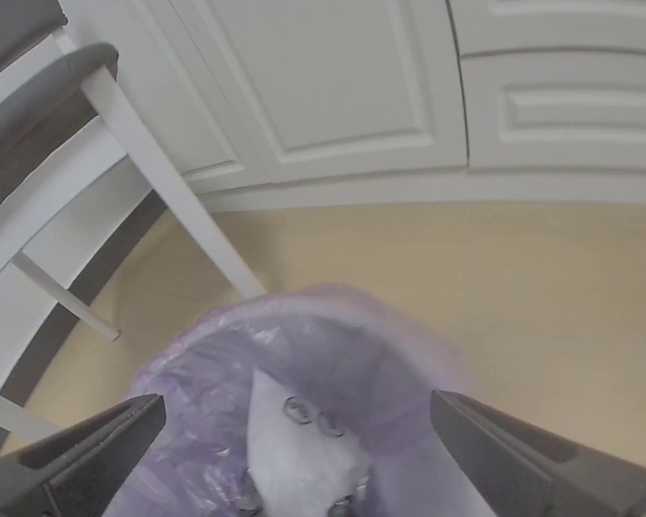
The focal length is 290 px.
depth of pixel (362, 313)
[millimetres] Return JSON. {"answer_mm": 156}
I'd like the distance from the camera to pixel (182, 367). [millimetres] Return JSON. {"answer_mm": 179}
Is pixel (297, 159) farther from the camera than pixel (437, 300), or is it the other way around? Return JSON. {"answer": "pixel (297, 159)"}
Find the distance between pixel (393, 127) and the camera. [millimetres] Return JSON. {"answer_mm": 443}
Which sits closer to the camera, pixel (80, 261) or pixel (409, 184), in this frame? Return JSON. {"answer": "pixel (409, 184)"}
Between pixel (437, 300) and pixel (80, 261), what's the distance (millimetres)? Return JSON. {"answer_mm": 970}
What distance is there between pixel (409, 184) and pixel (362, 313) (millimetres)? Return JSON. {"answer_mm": 433}
